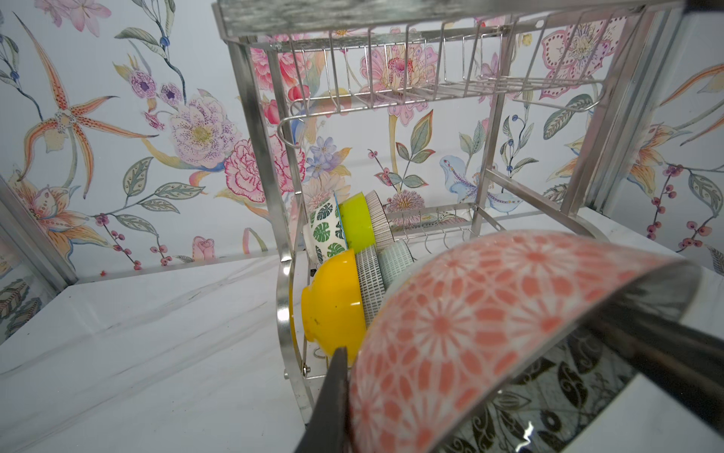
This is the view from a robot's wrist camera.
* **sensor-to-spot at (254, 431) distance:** 267 mm.
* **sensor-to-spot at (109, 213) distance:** 493 mm.
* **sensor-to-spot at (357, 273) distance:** 240 mm.
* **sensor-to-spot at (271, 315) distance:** 393 mm.
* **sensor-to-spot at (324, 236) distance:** 325 mm.
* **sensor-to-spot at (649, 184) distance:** 528 mm.
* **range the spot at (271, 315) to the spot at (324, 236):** 164 mm.
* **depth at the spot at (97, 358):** 353 mm.
